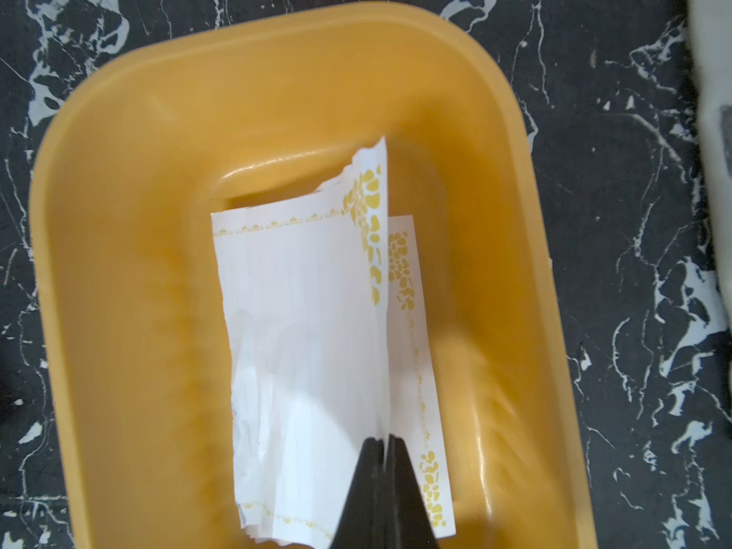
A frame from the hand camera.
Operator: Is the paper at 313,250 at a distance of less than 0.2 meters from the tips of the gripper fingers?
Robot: yes
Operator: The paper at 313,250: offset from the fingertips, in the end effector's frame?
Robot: left by 0.035 meters, up by 0.035 meters, forward by 0.069 meters
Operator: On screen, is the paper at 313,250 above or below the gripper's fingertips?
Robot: above
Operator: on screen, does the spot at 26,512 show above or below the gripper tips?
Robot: below
